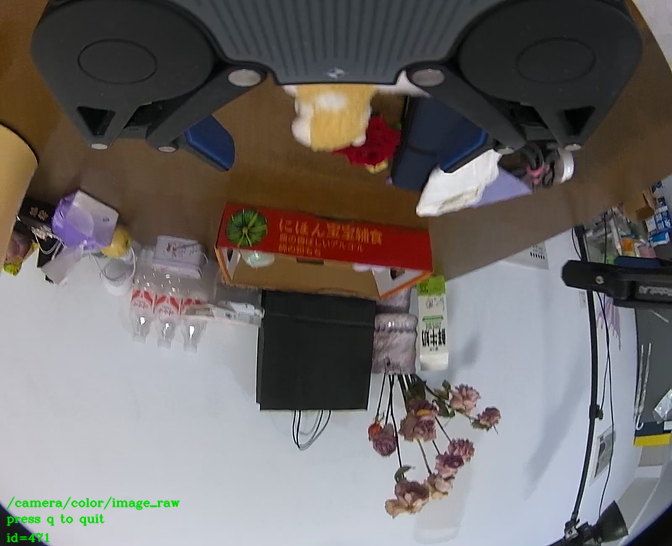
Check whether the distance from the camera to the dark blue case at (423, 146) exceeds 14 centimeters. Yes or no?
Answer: yes
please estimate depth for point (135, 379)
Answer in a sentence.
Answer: Seen from the camera, point (135, 379) lies at a depth of 55.9 centimeters.
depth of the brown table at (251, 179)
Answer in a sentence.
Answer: Judging by eye, the brown table at (251, 179) is 37.7 centimeters from the camera.
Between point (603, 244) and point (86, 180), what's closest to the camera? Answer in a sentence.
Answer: Weighing point (603, 244) against point (86, 180) for camera distance, the nearer is point (86, 180).
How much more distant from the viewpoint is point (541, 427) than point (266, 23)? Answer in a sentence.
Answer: The offset in depth of point (541, 427) relative to point (266, 23) is 87.2 centimeters.
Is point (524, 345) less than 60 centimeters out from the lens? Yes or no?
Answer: no
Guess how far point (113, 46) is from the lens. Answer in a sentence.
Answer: The picture puts point (113, 46) at a depth of 3.8 centimeters.
